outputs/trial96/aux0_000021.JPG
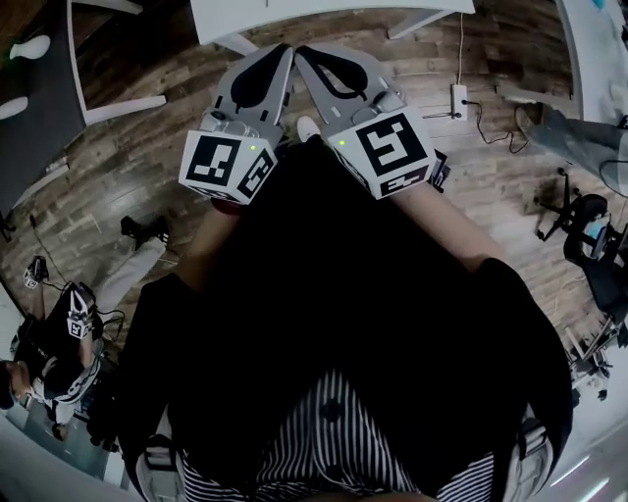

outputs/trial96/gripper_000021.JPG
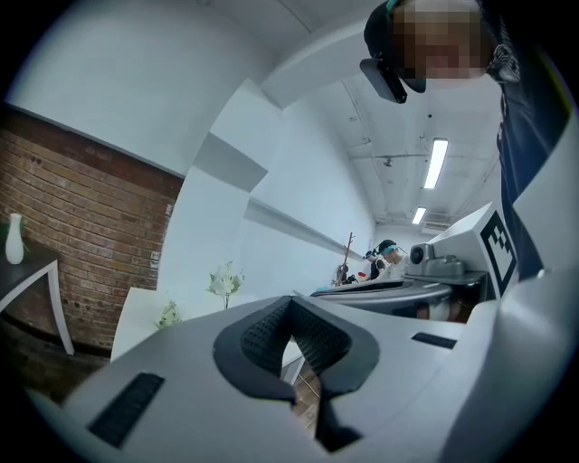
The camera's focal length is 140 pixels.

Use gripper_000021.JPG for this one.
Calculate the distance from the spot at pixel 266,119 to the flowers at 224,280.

0.94 m.

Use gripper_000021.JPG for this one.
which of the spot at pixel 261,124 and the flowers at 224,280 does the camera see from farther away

The spot at pixel 261,124.

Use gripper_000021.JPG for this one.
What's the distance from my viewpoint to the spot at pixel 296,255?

1.64 m.

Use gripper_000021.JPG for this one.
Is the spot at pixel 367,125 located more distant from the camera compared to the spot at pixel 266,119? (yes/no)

Yes.

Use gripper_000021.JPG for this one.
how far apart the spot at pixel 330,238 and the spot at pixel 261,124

1.66 m.

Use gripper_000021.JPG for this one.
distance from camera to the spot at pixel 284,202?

1.19 m.

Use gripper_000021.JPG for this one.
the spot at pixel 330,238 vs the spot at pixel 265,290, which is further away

The spot at pixel 330,238.

